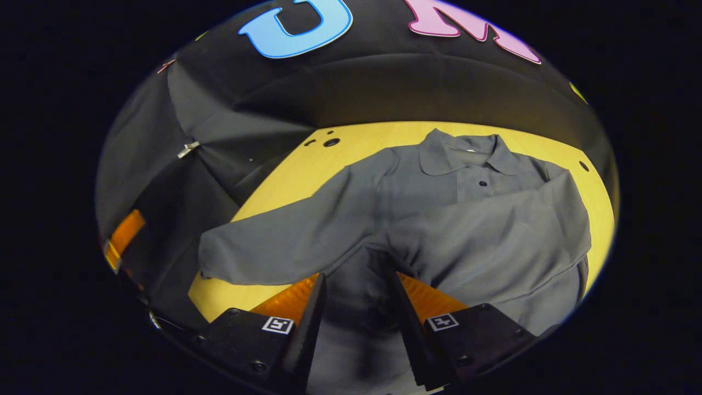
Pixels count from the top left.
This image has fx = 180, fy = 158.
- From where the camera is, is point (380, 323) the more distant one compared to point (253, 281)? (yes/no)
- No.
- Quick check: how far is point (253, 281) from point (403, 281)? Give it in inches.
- Approximately 9.7 inches.
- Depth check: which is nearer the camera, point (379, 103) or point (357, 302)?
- Point (357, 302).
